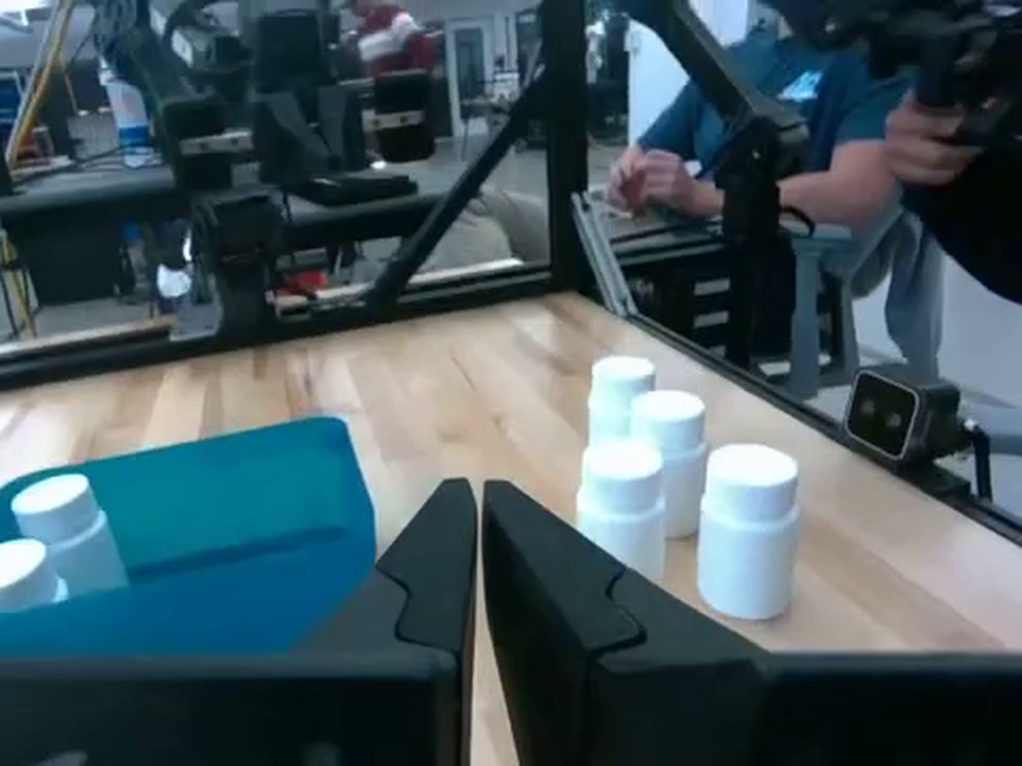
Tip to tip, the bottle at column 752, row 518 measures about 7.9 centimetres.
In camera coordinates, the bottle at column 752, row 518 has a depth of 29.4 centimetres.
